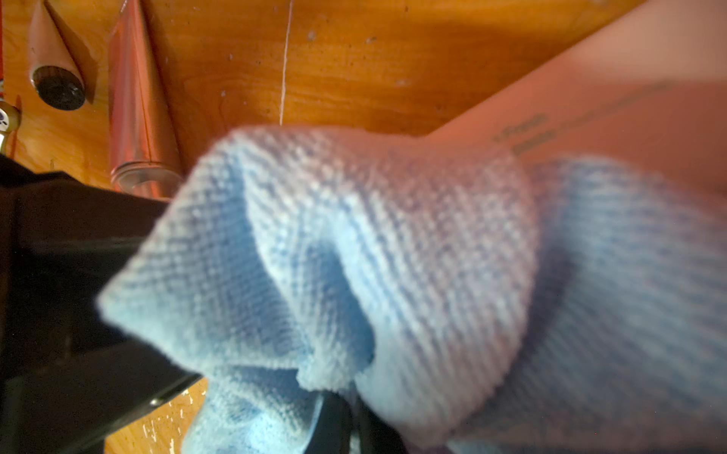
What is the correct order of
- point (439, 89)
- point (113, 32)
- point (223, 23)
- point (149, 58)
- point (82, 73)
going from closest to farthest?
point (439, 89) < point (223, 23) < point (149, 58) < point (113, 32) < point (82, 73)

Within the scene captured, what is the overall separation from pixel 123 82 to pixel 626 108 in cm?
24.3

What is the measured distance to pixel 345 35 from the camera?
106 millimetres

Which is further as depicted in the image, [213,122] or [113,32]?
[113,32]

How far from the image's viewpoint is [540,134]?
0.076 m

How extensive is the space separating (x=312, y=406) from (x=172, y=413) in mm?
179

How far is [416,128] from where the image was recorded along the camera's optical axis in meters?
0.094

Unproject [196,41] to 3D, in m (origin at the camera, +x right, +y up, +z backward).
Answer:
(-0.096, 0.101, -0.153)

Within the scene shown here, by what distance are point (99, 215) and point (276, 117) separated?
79mm

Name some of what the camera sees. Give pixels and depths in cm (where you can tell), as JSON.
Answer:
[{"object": "tube", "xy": [590, 98], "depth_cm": 7.0}, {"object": "blue cloth", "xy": [354, 255]}]

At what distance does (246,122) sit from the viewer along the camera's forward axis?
0.448 ft

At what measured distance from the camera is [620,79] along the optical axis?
67mm

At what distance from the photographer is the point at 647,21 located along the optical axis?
64 millimetres

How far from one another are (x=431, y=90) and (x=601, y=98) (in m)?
0.047

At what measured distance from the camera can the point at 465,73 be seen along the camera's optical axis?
0.085 m

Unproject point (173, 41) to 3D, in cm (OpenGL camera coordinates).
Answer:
(-11.8, 10.9, -16.4)

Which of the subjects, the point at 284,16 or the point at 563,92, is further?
the point at 284,16

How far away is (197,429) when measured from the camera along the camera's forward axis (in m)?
0.108
